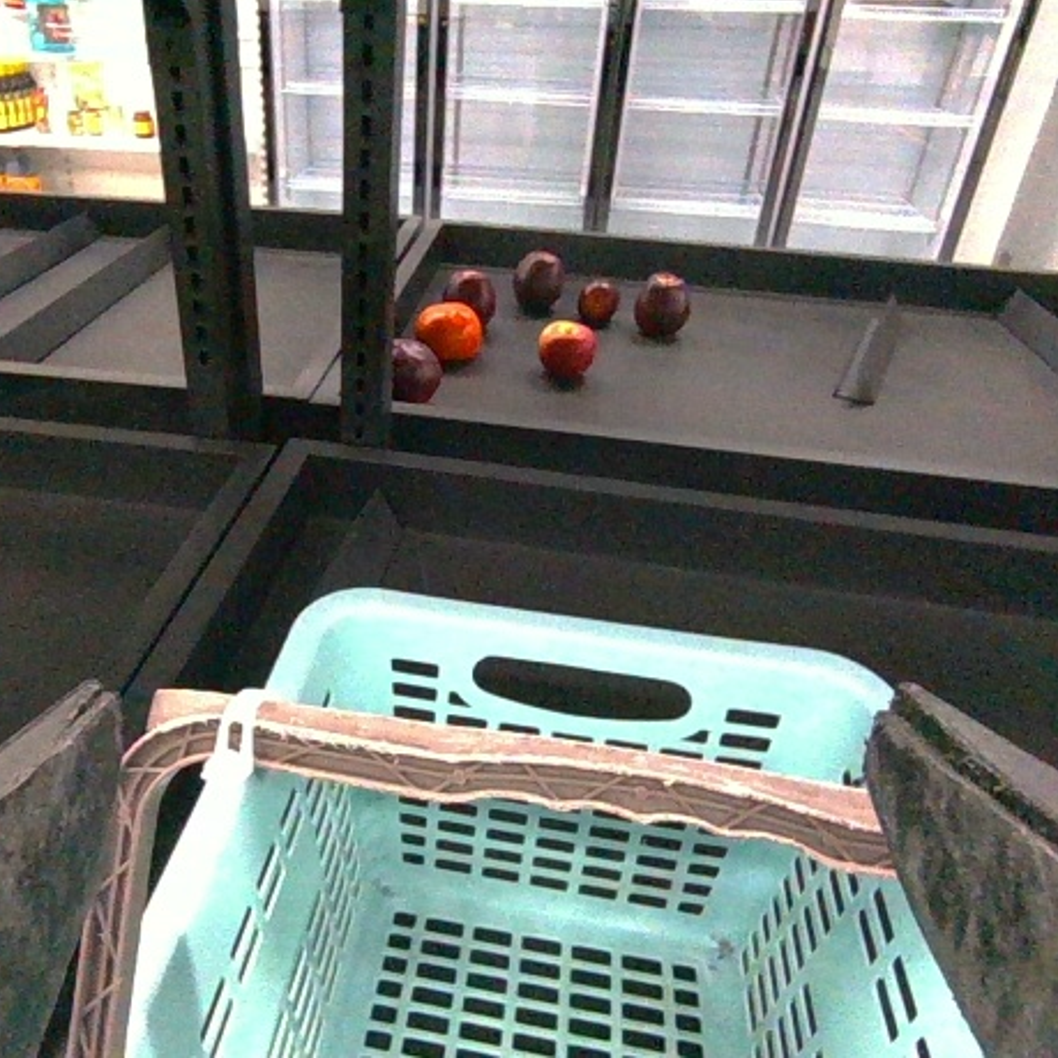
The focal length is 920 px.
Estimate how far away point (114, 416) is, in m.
1.00
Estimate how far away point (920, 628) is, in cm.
76.6
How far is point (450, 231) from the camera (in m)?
1.62
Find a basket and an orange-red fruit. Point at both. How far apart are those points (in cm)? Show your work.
Basket: at (328, 920), depth ≈ 48.2 cm
Orange-red fruit: at (570, 344), depth ≈ 118.9 cm
Difference in the image plane ≈ 50.3 cm
Depth difference = 118.9 - 48.2 = 70.7 cm
Total distance = √(difference in the image plane² + depth difference²) = √(50.3² + 70.7²) = 86.8 cm
